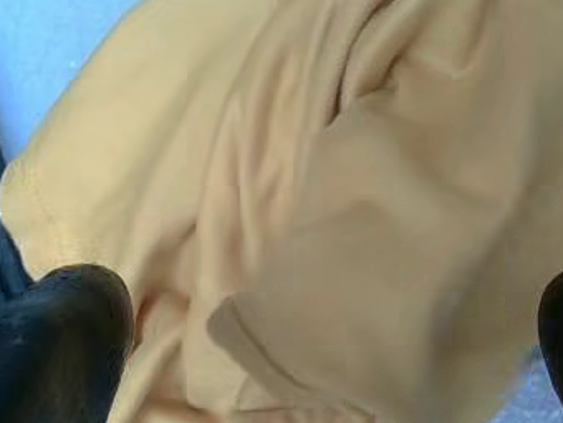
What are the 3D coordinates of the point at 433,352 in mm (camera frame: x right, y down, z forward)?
(26, 24, 112)

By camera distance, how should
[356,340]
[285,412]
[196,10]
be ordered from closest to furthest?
[356,340], [285,412], [196,10]

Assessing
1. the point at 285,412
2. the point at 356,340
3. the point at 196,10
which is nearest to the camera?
the point at 356,340

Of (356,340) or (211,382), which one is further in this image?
(211,382)

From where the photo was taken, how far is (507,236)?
11.7 centimetres

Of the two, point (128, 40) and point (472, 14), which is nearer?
point (472, 14)

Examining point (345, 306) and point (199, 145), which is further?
point (199, 145)

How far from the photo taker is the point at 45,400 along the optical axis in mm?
69

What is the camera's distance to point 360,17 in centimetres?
14.0

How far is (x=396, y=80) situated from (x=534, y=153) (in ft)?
0.10

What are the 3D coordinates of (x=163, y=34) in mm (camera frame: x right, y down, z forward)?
(-29, -44, 167)

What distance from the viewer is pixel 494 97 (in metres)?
0.12

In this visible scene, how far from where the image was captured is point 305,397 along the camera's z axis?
0.12 meters

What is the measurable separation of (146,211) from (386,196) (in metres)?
0.08

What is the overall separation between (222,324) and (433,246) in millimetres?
46

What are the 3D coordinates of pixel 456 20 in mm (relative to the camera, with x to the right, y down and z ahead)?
(34, -37, 129)

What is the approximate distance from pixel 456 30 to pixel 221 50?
0.195 feet

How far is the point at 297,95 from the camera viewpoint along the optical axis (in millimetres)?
151

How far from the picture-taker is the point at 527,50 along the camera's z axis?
0.407 ft

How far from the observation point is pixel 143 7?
0.555ft

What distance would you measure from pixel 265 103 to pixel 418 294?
6.4 cm

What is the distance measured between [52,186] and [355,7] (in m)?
0.10

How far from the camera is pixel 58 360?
75mm
